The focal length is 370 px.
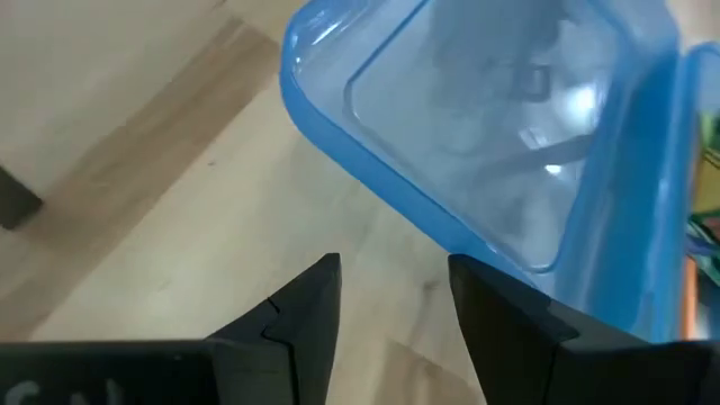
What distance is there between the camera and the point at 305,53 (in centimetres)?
15.3

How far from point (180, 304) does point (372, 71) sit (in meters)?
0.12

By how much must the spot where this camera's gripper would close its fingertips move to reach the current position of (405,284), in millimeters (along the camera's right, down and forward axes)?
(6, 10, 26)

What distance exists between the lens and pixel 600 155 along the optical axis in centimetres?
18.7

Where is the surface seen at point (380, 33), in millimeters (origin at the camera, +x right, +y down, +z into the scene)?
(8, -82, 173)

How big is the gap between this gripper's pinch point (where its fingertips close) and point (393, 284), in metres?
0.03

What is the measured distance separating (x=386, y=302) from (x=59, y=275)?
10.0 cm

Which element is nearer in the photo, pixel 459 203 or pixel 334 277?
pixel 334 277

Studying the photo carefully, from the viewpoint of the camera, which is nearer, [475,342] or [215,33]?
[475,342]

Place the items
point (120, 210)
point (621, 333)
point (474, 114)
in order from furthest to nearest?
point (474, 114), point (120, 210), point (621, 333)

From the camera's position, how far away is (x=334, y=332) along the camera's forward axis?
91mm

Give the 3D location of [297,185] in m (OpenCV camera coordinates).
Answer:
(-0.025, -0.008, 0.137)

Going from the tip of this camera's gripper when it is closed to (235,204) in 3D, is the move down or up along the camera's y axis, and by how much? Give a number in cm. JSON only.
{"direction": "up", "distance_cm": 2.0}

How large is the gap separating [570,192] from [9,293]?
0.688 ft

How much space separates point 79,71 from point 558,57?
23.5 centimetres

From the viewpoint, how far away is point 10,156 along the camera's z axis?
11.0 centimetres

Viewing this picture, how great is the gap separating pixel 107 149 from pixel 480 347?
0.423 ft

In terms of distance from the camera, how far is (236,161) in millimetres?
133

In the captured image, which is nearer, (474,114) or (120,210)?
(120,210)

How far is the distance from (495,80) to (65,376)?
20.1cm

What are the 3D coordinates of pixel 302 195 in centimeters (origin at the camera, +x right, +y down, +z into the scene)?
(-2.3, -0.4, 13.6)

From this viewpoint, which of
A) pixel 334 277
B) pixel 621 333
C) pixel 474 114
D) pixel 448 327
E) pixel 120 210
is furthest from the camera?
pixel 474 114

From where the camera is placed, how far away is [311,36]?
6.16 inches

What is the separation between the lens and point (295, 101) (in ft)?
0.48

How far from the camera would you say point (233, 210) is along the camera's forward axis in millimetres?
125

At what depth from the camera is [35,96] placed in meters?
0.12

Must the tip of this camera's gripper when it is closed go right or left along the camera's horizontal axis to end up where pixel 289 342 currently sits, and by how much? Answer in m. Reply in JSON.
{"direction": "left", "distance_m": 0.022}
